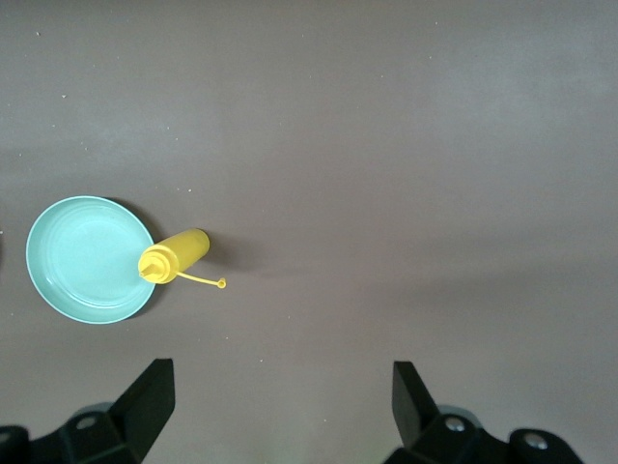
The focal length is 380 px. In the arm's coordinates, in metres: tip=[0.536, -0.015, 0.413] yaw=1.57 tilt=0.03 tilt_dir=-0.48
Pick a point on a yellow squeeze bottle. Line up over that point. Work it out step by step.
Yellow squeeze bottle: at (164, 261)
Where the gripper would land: (305, 233)
Error right in the picture ~ -0.158 m
Error up in the picture ~ -0.009 m
Picture right, in the arm's axes = (cos(yaw), sin(yaw)) = (cos(1.57), sin(1.57)) = (0.001, 1.000)
Picture up, in the arm's axes = (-sin(yaw), cos(yaw)) = (-1.000, 0.001)
Move = error right * picture right + error up * picture up = -0.158 * (0.001, 1.000) + (-0.009) * (-1.000, 0.001) = (0.009, -0.158) m
New position = tip + move = (0.536, -0.015) + (0.009, -0.158) = (0.545, -0.173) m
Distance to move = sqrt(0.009**2 + (-0.158)**2) = 0.158 m
Lined up before moving (within 0.02 m)? 0.158 >= 0.02, so no
